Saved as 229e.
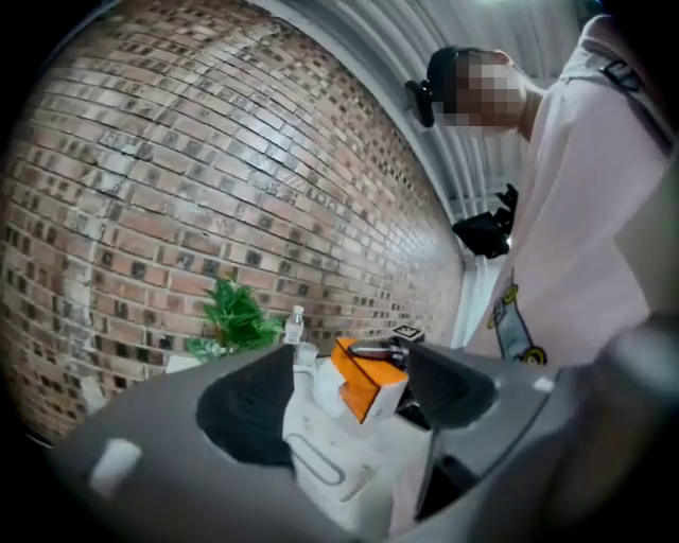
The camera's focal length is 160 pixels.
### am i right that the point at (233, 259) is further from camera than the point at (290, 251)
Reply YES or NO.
NO

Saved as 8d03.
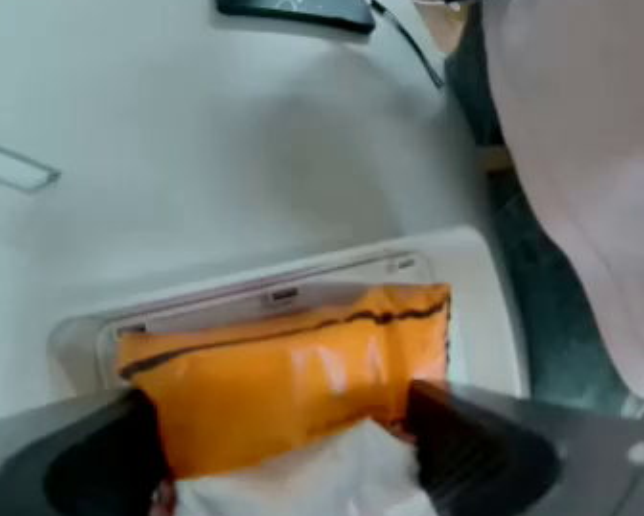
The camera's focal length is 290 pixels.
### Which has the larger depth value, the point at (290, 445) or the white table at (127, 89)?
white table at (127, 89)

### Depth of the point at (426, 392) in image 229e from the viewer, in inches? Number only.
2.5

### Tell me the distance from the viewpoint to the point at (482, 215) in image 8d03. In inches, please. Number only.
9.2

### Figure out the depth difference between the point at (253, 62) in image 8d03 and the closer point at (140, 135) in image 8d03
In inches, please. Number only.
1.3

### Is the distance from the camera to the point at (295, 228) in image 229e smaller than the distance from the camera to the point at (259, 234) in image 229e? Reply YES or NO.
NO

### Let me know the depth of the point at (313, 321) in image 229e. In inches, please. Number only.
26.1

